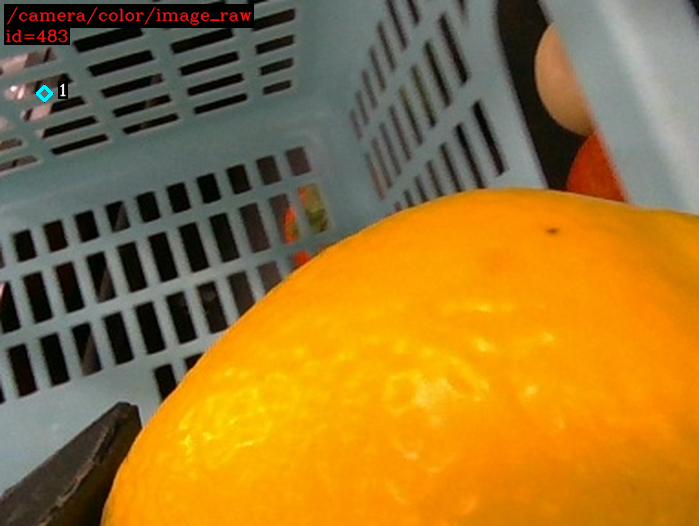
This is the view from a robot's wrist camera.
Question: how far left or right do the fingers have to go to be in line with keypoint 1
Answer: 11.6 centimeters left

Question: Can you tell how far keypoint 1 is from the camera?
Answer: roughly 25.0 centimeters

